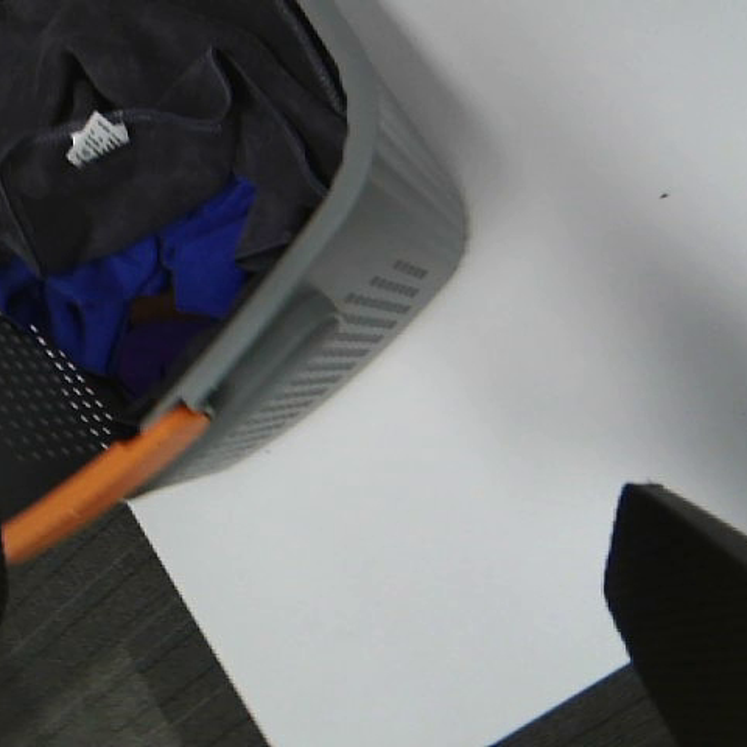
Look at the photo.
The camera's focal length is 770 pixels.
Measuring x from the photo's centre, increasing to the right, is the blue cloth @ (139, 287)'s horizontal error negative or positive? negative
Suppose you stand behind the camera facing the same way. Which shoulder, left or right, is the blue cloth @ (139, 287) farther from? right
